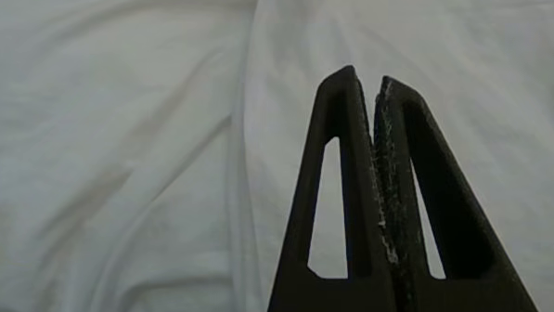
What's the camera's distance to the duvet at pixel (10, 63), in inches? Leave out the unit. 17.6
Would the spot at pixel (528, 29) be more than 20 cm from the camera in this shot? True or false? true
